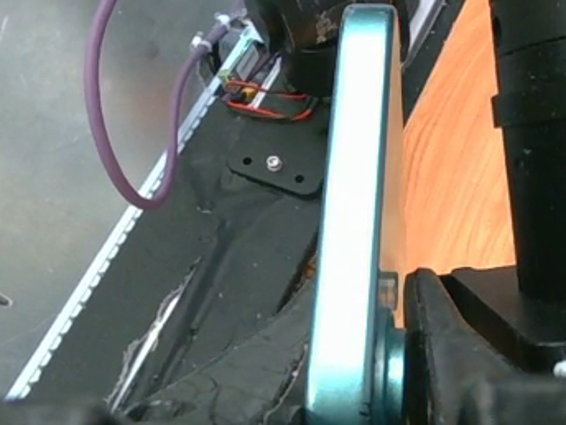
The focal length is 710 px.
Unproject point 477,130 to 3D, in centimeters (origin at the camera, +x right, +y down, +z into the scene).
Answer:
(13.7, -5.7, 48.1)

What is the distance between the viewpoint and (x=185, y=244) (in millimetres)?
482

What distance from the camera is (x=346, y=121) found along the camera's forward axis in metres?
0.092

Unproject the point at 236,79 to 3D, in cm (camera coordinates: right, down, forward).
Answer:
(-3.2, -9.9, 53.9)

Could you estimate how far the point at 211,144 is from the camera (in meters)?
0.516

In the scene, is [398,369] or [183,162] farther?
[183,162]

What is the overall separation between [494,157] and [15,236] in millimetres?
329

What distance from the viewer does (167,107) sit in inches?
21.31

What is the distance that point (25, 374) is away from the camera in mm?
465

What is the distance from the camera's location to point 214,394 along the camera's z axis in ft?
0.268

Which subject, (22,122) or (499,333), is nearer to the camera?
(499,333)

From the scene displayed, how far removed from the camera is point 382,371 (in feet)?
0.274

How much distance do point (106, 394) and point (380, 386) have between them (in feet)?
1.282

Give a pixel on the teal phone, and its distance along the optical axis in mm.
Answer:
(361, 132), 91 mm

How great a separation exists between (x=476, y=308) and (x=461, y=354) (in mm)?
46

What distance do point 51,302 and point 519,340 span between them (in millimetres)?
419

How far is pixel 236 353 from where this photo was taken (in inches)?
3.86

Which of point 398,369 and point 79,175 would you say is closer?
point 398,369
